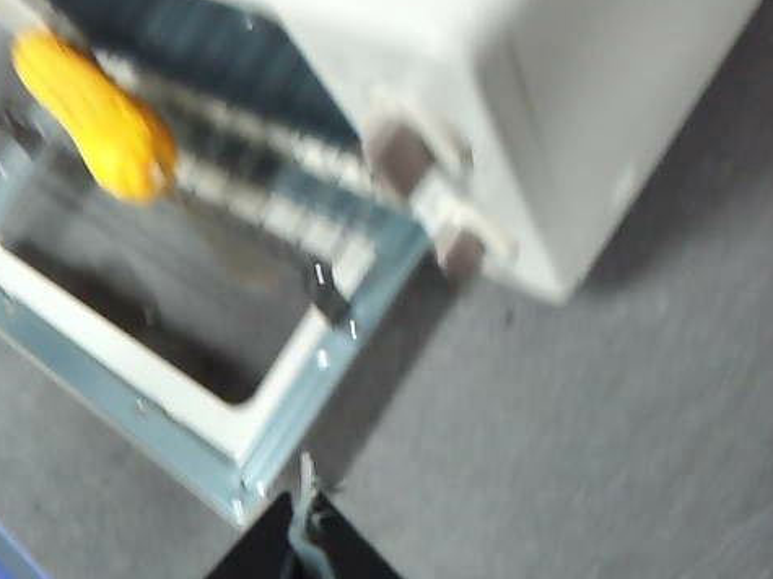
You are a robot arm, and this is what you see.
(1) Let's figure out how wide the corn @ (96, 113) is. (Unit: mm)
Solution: My estimate is 34 mm.
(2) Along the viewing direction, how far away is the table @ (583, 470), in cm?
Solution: Roughly 31.5 cm from the viewpoint.
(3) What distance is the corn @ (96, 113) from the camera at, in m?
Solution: 0.328 m.
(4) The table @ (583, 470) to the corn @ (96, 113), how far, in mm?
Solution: Estimated: 264 mm.
